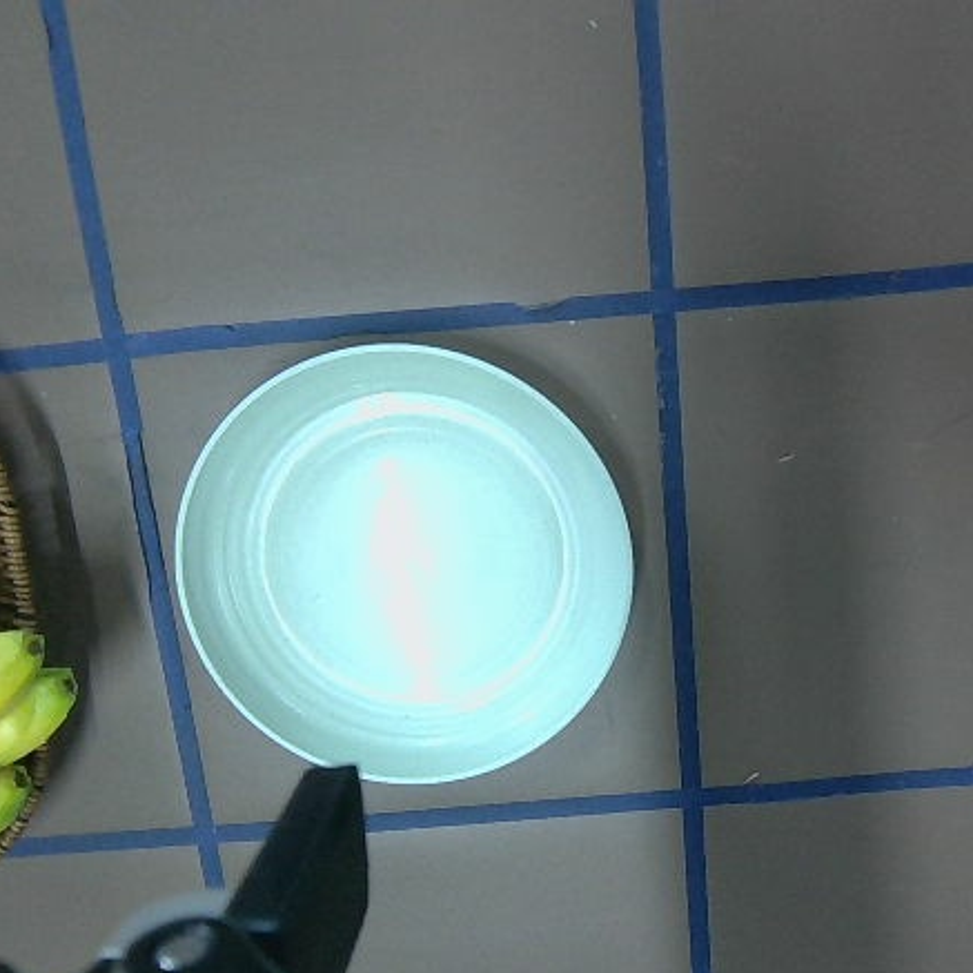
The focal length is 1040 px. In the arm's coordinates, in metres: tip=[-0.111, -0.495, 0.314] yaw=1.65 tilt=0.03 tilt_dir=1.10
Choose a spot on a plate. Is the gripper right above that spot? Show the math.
Plate: pixel (228, 557)
Going straight down, the gripper lands at: (623, 462)
Error right in the picture: about -0.175 m
Error up in the picture: about -0.038 m
Picture right, in the arm's axes = (cos(yaw), sin(yaw)) = (cos(1.65), sin(1.65)) = (-0.079, 0.997)
Picture up, in the arm's axes = (-sin(yaw), cos(yaw)) = (-0.997, -0.079)
Move = error right * picture right + error up * picture up = -0.175 * (-0.079, 0.997) + (-0.038) * (-0.997, -0.079) = (0.052, -0.171) m
Goal = tip + move = (-0.111, -0.495) + (0.052, -0.171) = (-0.059, -0.666) m
Distance to move = sqrt(0.052^2 + (-0.171)^2) = 0.179 m
Lined up (within 0.02 m)? 0.179 >= 0.02, so no
